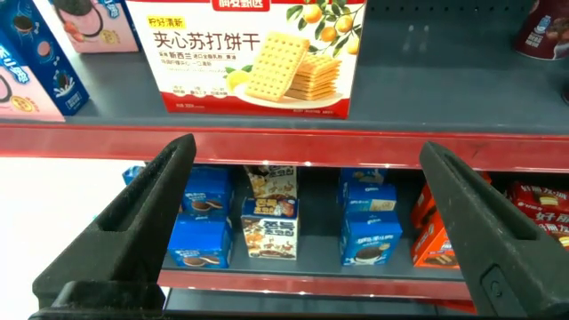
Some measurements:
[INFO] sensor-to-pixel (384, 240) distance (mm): 559
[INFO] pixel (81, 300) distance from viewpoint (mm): 64
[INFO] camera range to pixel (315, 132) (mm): 322
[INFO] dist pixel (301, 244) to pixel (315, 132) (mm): 402
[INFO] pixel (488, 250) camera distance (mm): 83
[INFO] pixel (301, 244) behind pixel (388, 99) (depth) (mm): 311
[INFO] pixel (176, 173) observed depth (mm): 109
